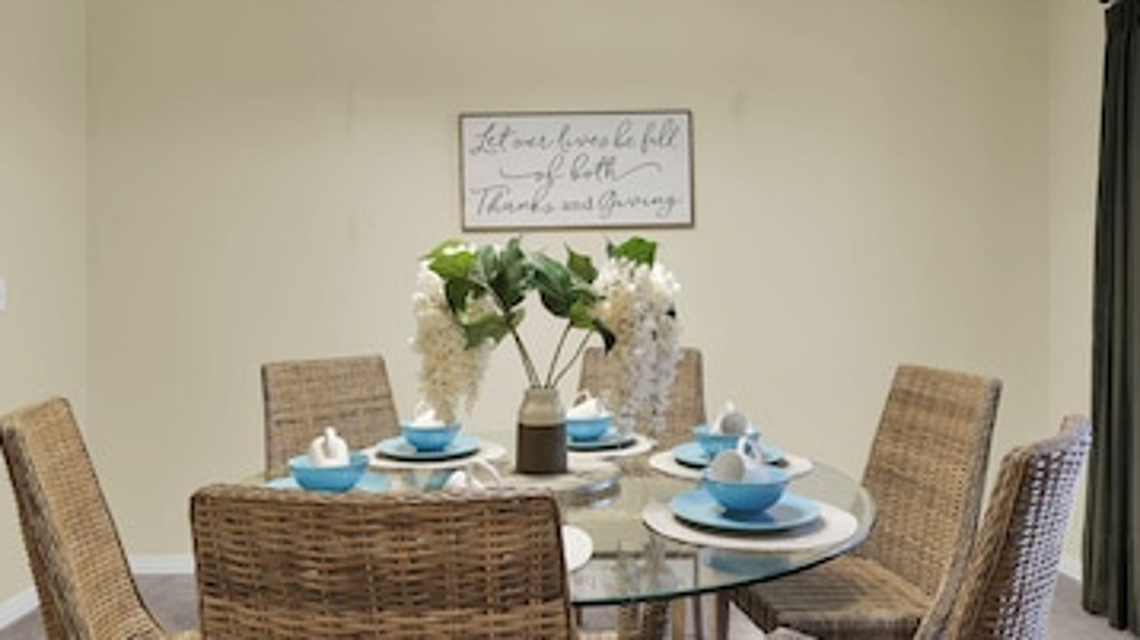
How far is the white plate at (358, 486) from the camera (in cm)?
201.1
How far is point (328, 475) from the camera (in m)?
1.785
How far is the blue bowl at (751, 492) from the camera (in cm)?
170.5
